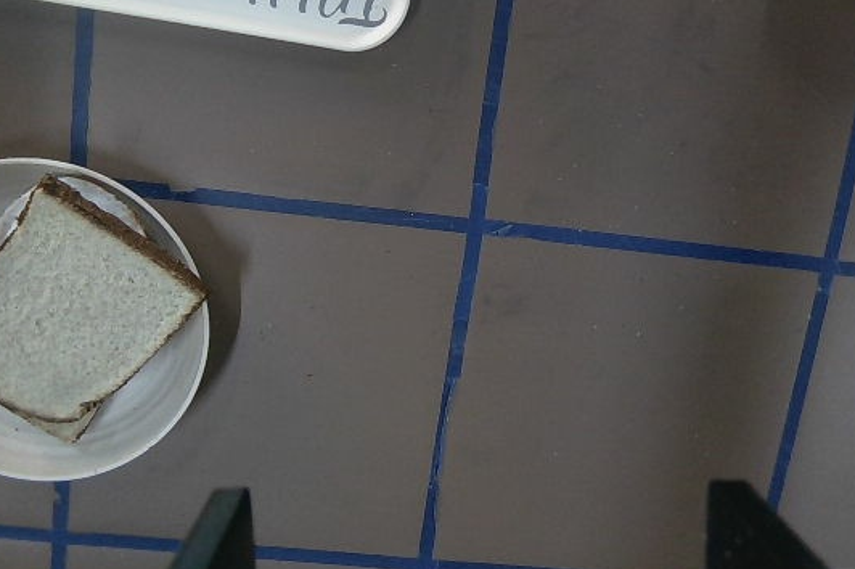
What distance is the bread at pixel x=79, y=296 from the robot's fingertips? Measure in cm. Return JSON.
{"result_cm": 33.4}
